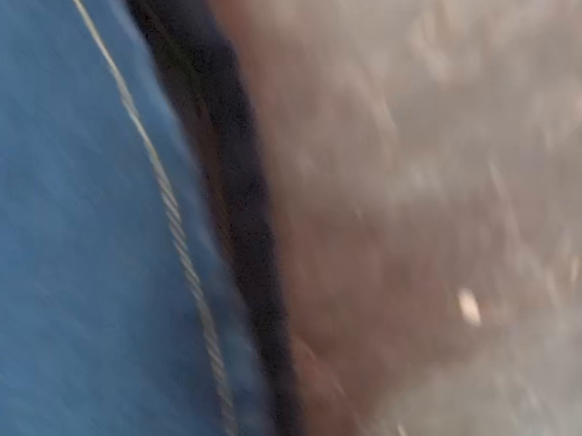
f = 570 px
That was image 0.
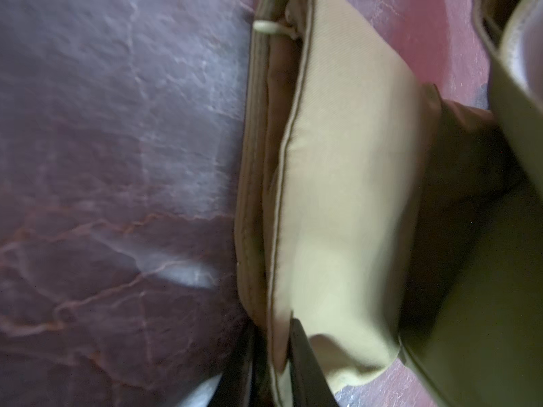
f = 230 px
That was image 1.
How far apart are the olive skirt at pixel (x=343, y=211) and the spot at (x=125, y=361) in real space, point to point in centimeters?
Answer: Looks like 9 cm.
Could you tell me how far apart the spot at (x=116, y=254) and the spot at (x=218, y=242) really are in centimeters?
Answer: 3 cm
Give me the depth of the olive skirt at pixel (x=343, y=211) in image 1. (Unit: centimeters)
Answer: Roughly 10 cm from the viewpoint.
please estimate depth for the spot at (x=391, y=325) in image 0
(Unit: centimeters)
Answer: 14 cm, roughly.
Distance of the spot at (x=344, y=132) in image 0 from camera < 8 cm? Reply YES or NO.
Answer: NO.
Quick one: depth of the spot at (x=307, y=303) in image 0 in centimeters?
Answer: That's 15 cm.
